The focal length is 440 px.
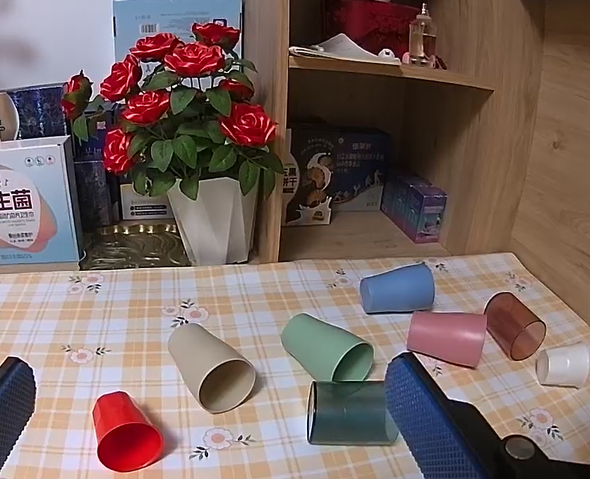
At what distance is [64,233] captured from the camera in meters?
0.731

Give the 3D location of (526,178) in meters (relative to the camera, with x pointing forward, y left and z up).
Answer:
(0.836, -0.504, 0.124)

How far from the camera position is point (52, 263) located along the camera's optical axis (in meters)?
0.742

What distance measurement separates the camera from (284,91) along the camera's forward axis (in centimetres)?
63.6

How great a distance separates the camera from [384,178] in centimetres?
107.9

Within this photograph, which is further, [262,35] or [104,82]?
[262,35]

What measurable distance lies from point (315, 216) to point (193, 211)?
35.1 cm

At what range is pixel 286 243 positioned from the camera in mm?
904

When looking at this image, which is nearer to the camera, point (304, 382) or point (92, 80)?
point (304, 382)

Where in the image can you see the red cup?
[128,433]

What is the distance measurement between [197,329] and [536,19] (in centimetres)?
83.3

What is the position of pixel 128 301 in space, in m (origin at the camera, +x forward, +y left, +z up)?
(0.626, 0.252, -0.097)

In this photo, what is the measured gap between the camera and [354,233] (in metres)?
0.983

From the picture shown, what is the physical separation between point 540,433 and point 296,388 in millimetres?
327

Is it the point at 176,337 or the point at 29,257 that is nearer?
the point at 176,337

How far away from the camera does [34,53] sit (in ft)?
2.637

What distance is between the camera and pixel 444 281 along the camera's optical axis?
77.7 cm

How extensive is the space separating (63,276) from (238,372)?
1.268 feet
